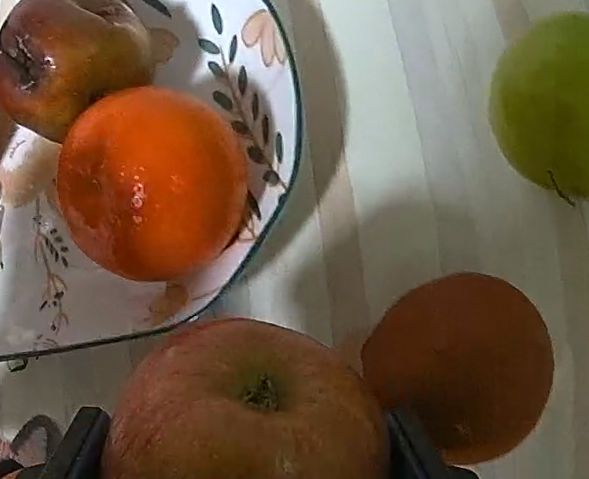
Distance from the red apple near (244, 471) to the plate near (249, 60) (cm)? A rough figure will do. 15
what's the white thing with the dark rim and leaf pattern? It's a plate with fruit on it.
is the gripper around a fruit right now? yes, it looks that way
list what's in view fruit, a patterned plate, a striped tabletop, gripper fingers
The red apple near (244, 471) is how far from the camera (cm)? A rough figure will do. 8
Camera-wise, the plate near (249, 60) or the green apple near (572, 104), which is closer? green apple
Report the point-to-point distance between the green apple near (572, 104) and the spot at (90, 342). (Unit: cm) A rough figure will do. 17
